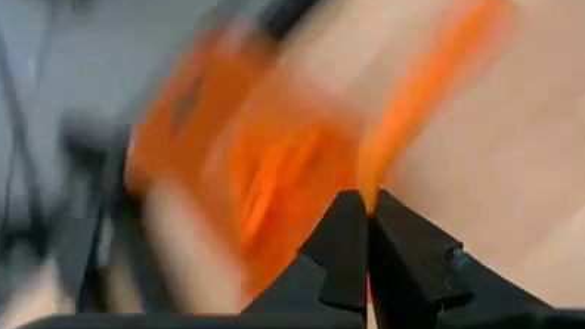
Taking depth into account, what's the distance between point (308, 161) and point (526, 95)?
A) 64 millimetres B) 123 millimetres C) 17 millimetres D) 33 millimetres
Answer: B
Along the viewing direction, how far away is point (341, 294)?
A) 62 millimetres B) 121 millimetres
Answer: A
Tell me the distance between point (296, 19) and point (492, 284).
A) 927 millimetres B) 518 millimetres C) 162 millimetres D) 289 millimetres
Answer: D
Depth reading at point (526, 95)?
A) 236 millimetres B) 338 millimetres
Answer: A
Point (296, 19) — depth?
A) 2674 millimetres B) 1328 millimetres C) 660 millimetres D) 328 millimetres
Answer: D
